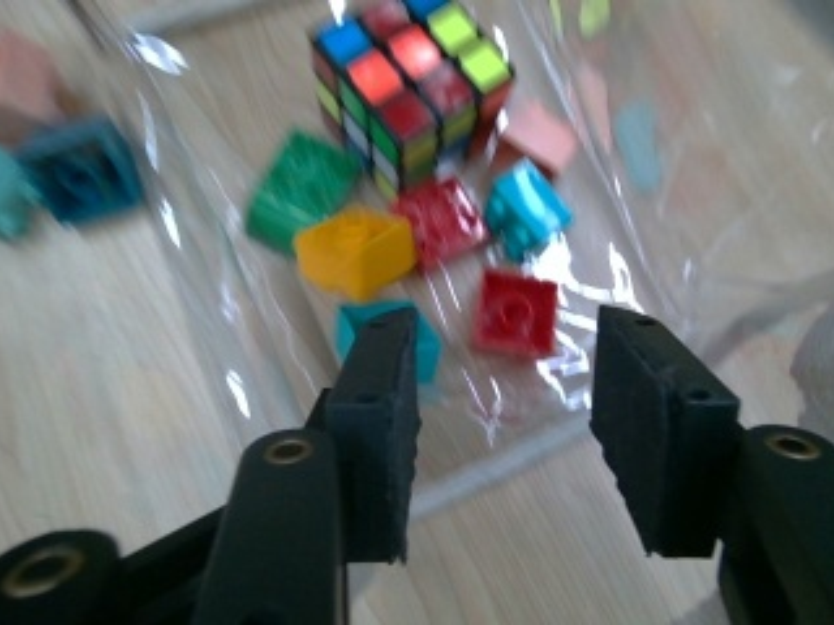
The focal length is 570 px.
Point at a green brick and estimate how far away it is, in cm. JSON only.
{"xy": [306, 188], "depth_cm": 23.0}
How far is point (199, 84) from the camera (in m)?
0.252
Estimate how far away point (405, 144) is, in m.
0.200
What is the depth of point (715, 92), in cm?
28.9
